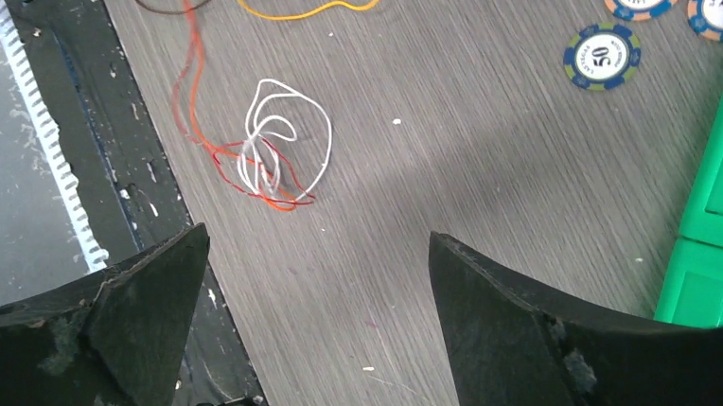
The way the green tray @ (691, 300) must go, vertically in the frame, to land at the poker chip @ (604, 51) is up.
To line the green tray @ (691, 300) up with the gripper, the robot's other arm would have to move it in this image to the left.
